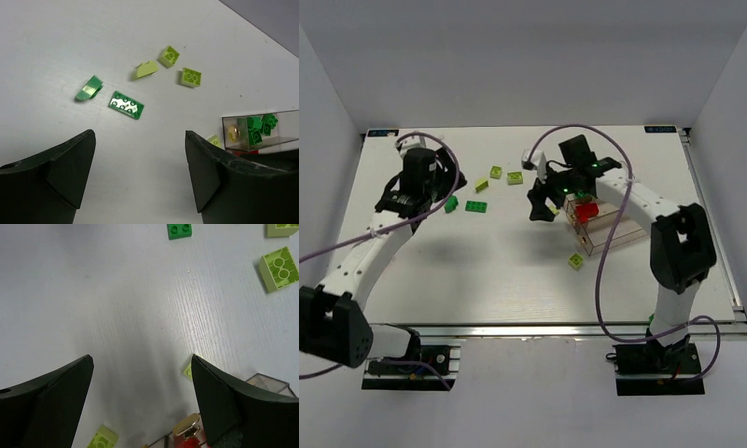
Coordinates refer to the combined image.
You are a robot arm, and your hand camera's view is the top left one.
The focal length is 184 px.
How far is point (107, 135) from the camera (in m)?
0.338
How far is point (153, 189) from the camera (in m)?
0.370
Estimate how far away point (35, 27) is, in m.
0.298
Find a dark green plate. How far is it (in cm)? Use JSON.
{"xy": [127, 104], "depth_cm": 35.2}
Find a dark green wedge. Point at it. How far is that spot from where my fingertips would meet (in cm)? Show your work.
Where the fingertips would meet: at (139, 134), depth ~ 14.9 cm
Dark green wedge: at (88, 88), depth ~ 30.0 cm
Ahead = object depth - fingertip depth = 30.0 - 14.9 = 15.1 cm
Right of the fingertips ~ -8.8 cm
Down from the fingertips ~ -5.7 cm
Total distance = sqrt(ahead**2 + right**2 + down**2) = sqrt(15.1**2 + (-8.8)**2 + (-5.7)**2) = 18.4 cm
